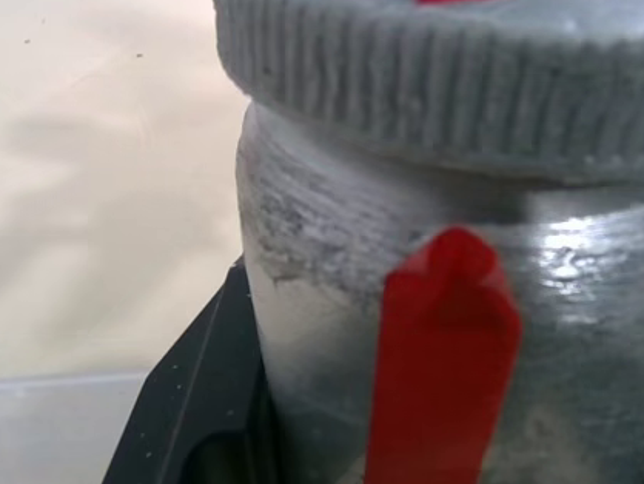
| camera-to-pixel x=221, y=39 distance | 0.059m |
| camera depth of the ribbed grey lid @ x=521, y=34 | 0.044m |
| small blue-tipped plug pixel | not in the image |
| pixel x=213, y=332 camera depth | 0.071m |
